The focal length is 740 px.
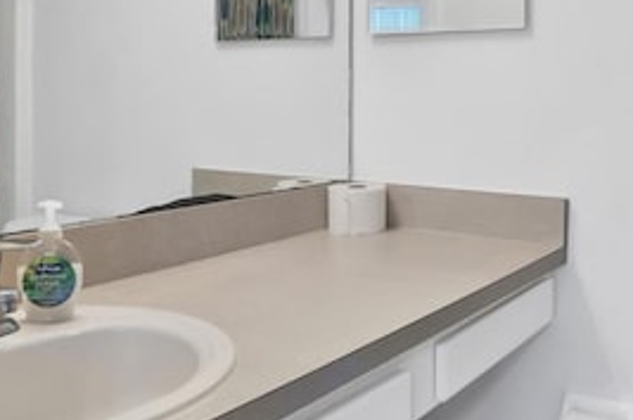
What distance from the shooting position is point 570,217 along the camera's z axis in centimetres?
154

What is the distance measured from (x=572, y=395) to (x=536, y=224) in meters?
0.37

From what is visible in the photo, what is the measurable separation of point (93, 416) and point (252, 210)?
0.62 meters

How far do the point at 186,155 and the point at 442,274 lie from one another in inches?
22.6

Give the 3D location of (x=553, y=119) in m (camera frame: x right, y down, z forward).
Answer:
(0.51, -0.19, 1.53)

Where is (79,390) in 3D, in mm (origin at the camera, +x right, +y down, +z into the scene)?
(-326, 245, 1147)

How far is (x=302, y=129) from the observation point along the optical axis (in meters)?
1.80

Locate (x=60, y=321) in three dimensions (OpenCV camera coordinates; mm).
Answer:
(-358, 150, 1152)

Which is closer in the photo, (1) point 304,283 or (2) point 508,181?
(1) point 304,283

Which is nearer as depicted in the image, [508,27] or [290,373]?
[290,373]

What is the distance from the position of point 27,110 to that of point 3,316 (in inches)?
14.0

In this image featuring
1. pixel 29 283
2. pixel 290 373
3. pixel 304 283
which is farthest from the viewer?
pixel 304 283

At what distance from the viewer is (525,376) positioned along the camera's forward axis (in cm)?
166

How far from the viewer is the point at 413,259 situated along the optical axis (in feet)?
4.86

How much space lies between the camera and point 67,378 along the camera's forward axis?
1140 millimetres

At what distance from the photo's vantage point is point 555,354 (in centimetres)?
161

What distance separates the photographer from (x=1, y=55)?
49.2 inches

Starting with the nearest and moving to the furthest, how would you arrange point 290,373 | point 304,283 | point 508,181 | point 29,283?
point 290,373 < point 29,283 < point 304,283 < point 508,181

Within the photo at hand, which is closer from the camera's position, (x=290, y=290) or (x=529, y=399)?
(x=290, y=290)

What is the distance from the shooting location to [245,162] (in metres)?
1.68

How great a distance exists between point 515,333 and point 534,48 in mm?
592

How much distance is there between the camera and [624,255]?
1482 millimetres

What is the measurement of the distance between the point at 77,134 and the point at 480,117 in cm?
84
